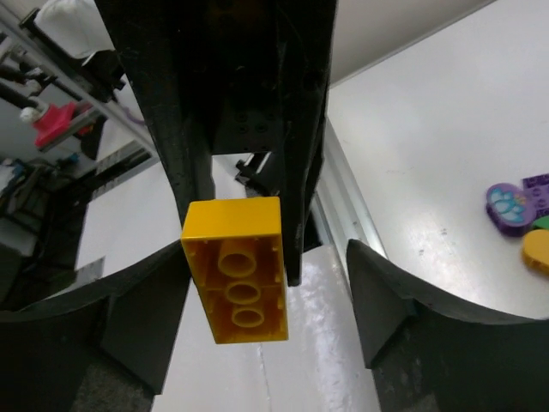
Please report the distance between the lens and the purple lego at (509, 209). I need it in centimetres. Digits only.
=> 40.0
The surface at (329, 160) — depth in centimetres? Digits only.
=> 61.2
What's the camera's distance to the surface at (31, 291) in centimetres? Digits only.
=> 223.8
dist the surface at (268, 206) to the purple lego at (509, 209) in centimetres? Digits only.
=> 39.9
